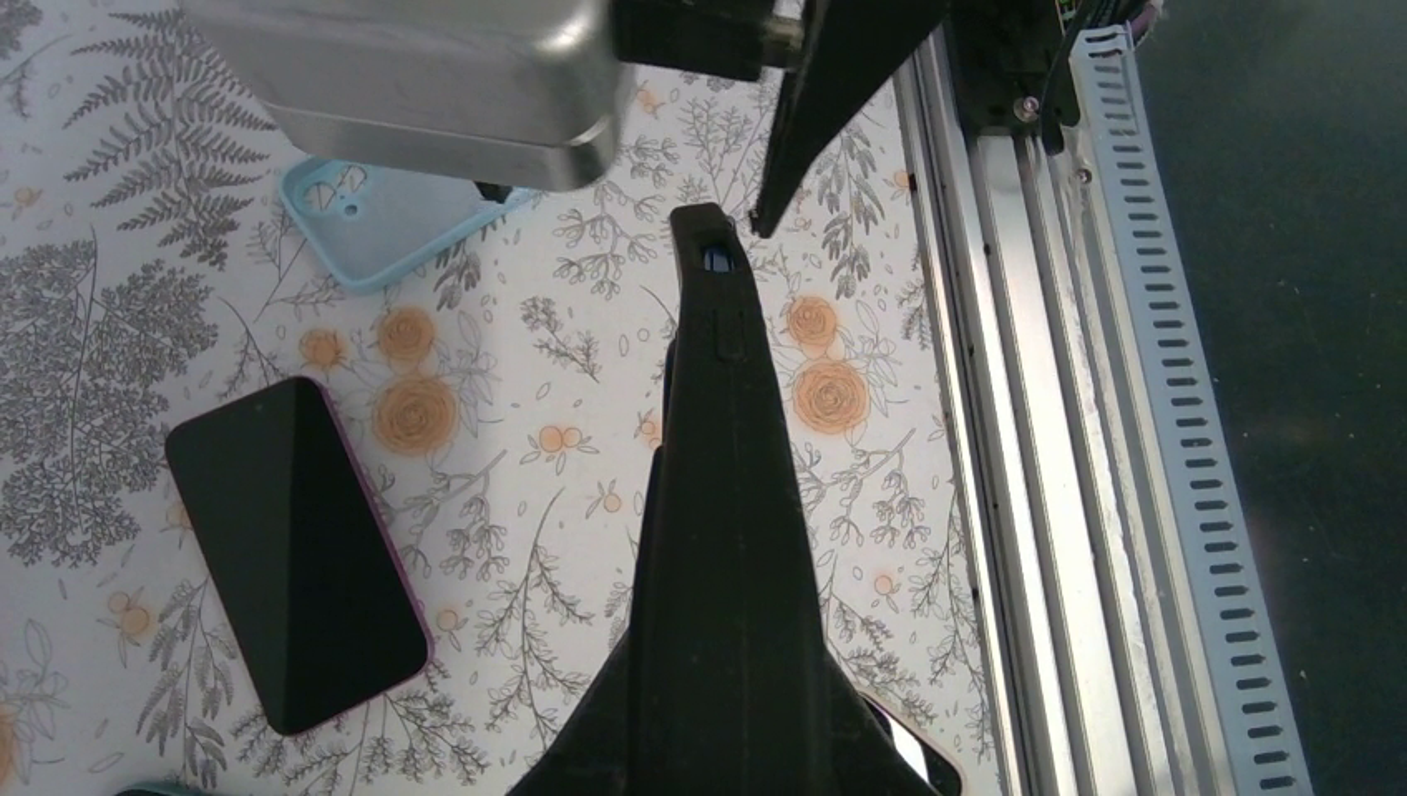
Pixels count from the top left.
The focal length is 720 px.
Query: Give an estimate of the overall length of the phone seen at (286, 523).
A. 10in
B. 6in
Result: B. 6in
Query: Can you tell how far the phone seen at (286, 523) is from the camera?
A. 6in
B. 12in
Result: B. 12in
Query: Measure how far the phone seen at (286, 523) and the pale blue case seen at (379, 216) are from each other.
A. 6in
B. 10in
Result: A. 6in
